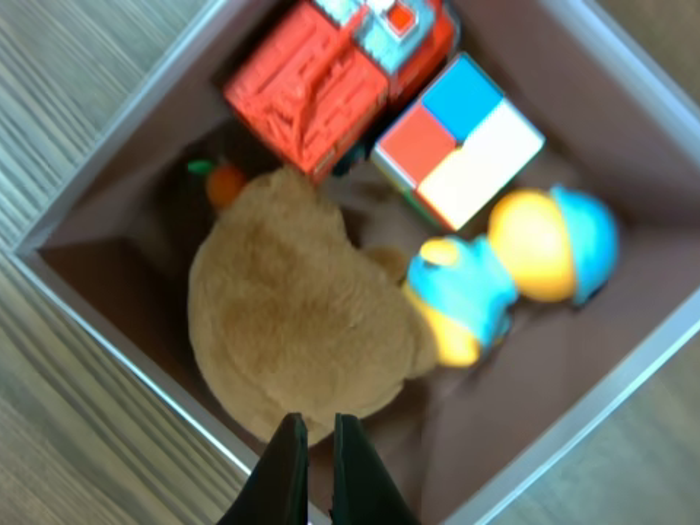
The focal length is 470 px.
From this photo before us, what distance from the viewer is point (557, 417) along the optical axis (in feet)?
0.601

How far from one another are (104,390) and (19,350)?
0.171 ft

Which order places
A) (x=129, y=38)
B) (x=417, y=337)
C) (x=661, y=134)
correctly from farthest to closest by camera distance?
1. (x=129, y=38)
2. (x=417, y=337)
3. (x=661, y=134)

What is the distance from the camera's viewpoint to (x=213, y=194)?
0.746ft

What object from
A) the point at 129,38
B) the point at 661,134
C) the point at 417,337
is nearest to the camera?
the point at 661,134

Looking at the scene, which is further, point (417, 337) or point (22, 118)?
point (22, 118)

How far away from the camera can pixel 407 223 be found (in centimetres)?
25.0

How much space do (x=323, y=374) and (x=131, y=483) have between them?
0.162 meters

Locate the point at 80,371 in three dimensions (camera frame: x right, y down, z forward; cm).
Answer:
(-15.1, 6.1, 25.5)

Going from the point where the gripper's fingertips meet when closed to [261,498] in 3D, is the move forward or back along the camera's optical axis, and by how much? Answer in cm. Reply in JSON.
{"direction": "back", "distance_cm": 3.4}

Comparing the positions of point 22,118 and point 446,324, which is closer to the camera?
point 446,324

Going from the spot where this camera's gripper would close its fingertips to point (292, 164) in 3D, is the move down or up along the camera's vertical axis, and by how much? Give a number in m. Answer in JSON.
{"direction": "up", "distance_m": 0.074}

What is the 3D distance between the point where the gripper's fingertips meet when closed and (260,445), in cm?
10.1

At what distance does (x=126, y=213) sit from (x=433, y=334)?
15.6 cm

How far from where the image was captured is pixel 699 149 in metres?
0.168

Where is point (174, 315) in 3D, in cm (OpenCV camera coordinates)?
(-8.4, 2.5, 22.2)

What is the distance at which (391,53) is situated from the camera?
176 mm

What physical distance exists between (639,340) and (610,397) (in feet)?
0.078

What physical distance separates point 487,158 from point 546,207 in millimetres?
35

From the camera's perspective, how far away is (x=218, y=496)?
26.7 centimetres

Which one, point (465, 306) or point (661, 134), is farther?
point (465, 306)

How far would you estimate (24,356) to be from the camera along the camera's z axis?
0.831 feet

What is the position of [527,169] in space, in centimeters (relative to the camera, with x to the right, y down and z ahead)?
(9.1, -4.8, 24.9)

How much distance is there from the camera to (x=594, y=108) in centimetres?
19.2

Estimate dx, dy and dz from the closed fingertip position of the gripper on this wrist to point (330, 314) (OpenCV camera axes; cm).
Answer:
(-0.2, -1.4, 9.3)

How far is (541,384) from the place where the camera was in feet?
0.676

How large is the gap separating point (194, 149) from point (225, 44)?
79 millimetres
